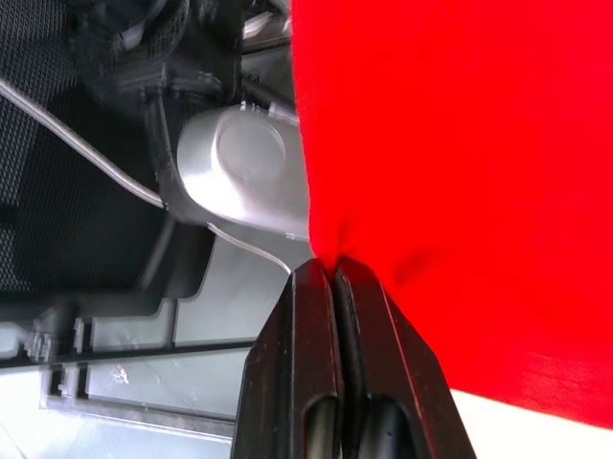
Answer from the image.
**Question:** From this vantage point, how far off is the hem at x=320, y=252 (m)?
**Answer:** 0.090 m.

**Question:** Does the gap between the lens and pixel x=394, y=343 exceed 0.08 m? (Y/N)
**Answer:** N.

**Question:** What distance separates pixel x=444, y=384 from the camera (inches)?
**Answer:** Pixel x=444, y=384 sits about 2.5 in away.

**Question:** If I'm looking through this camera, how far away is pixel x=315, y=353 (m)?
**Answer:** It's about 0.063 m away.

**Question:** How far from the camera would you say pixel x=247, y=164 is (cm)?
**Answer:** Close to 27.3 cm.

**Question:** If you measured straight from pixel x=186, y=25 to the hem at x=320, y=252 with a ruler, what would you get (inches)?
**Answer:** Around 8.8 in, point to point.

